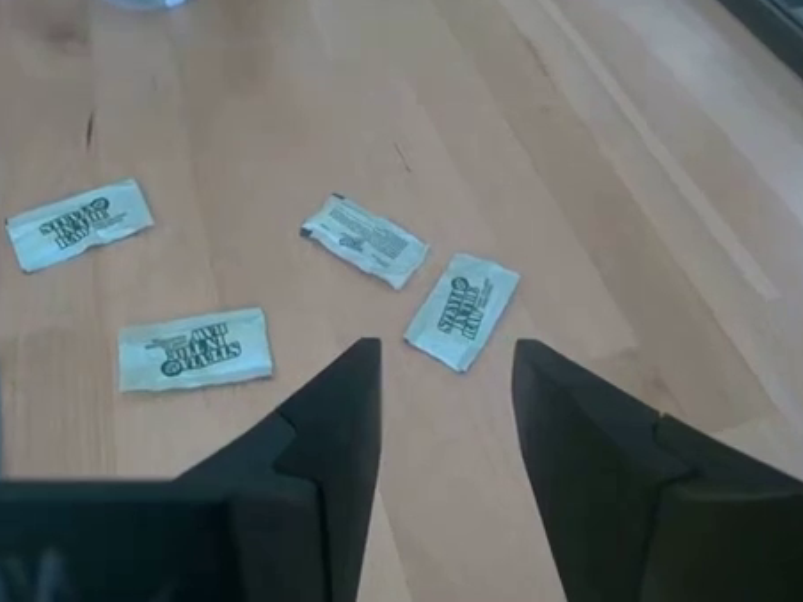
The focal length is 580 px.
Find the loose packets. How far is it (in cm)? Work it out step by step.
Position in the image: (441, 363)
Opposite edges: (431, 290), (494, 327)
Size in pixels = √((494 − 431)² + (327 − 290)²) = 73 px
Real size ≈ 3.4 cm
Distance = focal length × real size / size in pixels = 580 × 3.4 / 73 = 27.0 cm
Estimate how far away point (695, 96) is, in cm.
38.9
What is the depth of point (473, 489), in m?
0.219
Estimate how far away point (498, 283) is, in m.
0.278
